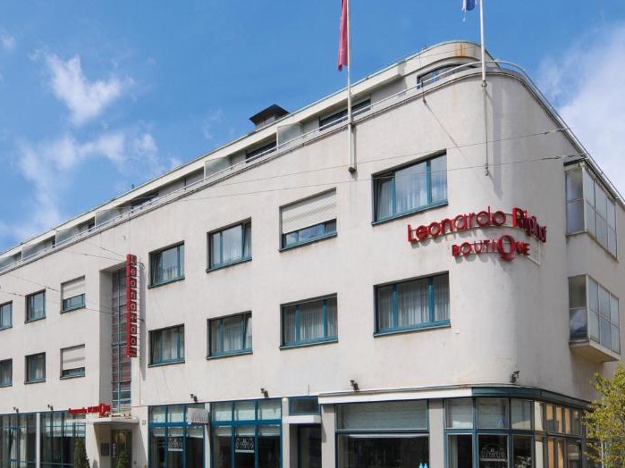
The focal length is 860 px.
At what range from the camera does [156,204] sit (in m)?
33.4

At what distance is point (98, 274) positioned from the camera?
119ft

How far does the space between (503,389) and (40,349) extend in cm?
2604

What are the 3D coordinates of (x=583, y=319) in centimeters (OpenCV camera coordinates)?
(775, 245, 2507)

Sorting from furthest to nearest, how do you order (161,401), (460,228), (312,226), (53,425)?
(53,425), (161,401), (312,226), (460,228)

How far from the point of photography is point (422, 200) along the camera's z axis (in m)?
23.6

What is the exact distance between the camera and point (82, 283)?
37.6 metres

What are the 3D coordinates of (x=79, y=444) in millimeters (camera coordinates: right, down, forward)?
(-9677, 8739, 34953)

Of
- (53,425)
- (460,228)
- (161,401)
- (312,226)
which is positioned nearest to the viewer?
(460,228)

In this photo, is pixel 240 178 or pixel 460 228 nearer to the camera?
pixel 460 228

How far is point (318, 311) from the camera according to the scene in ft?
86.0

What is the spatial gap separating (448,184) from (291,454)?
956 cm

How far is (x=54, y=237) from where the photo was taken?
45886 mm

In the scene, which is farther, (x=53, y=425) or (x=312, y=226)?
(x=53, y=425)

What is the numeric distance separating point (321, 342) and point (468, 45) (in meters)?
11.0

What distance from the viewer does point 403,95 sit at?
25.4 meters

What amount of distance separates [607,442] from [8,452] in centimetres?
3244

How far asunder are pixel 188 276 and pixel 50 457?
544 inches

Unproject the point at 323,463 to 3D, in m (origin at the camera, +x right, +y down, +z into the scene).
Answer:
(0.31, 6.62, 24.71)

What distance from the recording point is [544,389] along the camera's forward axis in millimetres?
22447

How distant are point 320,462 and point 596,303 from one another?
31.5ft

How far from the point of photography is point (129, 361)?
1368 inches

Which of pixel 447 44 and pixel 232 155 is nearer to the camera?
pixel 447 44
